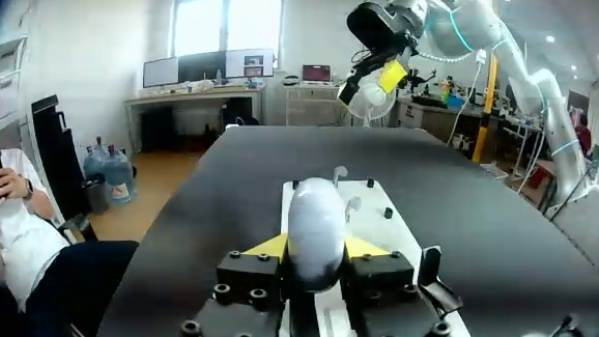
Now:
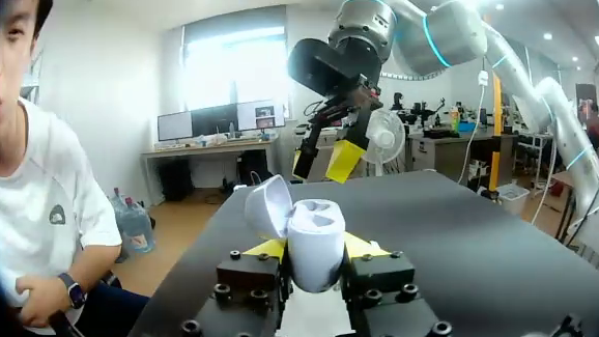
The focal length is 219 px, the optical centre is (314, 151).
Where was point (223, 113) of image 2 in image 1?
[211, 60]
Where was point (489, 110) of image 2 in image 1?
[480, 89]
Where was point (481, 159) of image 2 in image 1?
[465, 134]
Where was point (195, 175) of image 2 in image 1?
[178, 122]
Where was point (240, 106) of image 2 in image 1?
[229, 53]
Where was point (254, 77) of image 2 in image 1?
[246, 26]
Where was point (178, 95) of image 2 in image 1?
[167, 42]
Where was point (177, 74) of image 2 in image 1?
[168, 20]
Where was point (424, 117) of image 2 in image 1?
[414, 84]
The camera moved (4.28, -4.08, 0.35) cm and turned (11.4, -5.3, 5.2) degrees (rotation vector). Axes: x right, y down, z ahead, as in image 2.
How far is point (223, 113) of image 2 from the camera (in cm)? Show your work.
Same point in image 1: (211, 60)
Lens distortion: too large to triangulate
Depth ≈ 242.0 cm
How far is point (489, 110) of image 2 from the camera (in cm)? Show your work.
Same point in image 1: (480, 89)
Lens distortion: too large to triangulate
Depth ≈ 239.5 cm
